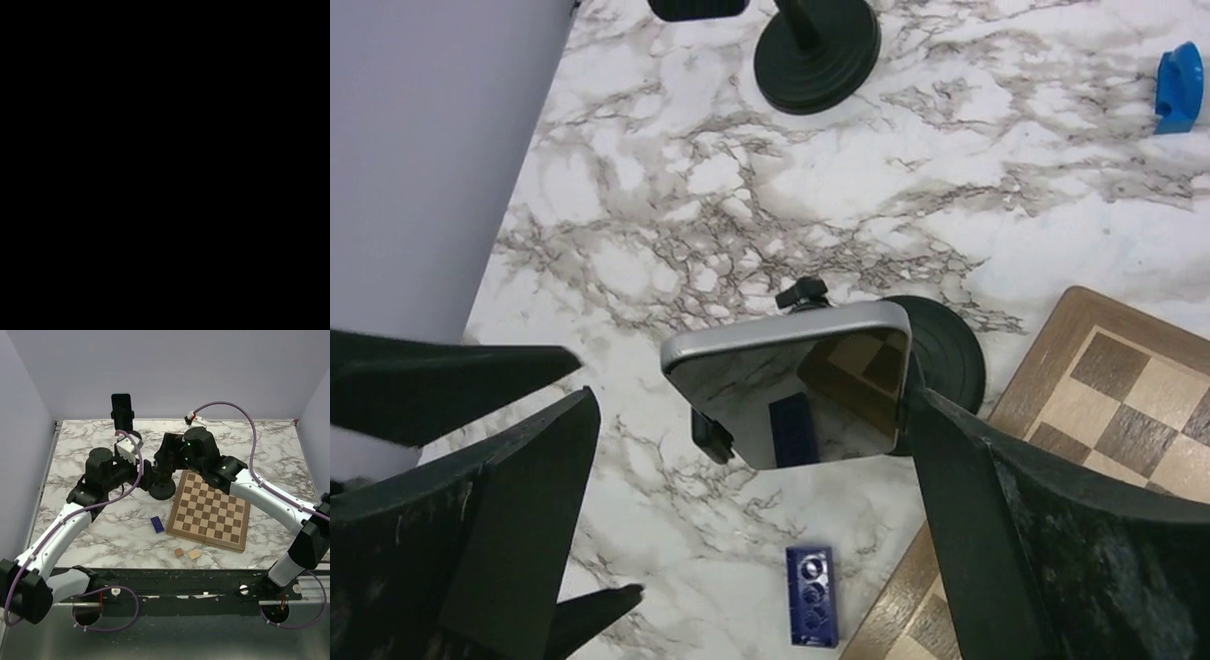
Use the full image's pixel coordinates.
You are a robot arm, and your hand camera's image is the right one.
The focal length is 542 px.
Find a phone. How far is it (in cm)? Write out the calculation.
Pixel: (791, 386)
Opposite edges: (689, 402), (905, 374)
Size in the image = √((905 - 689)² + (402 - 374)²) = 218 px
Physical size ≈ 7.3 cm
Depth = focal length · physical size / size in the image = 542 · 7.3 / 218 = 18.1 cm
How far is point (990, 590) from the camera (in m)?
0.092
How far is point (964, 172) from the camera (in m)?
0.392
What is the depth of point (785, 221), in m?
0.448
